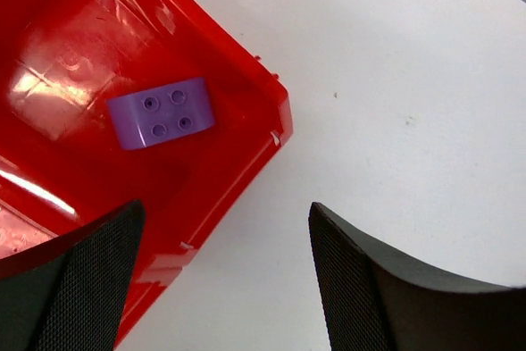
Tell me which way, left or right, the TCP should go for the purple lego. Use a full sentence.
To line up with the purple lego, the gripper must shift left.
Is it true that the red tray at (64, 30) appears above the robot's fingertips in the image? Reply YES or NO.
YES.
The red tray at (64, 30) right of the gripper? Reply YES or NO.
NO
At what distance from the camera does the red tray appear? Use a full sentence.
The estimated depth of the red tray from the camera is 212mm.
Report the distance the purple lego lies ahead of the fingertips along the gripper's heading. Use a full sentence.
In the gripper's forward direction, the gap from the tips to the purple lego measures 68mm.
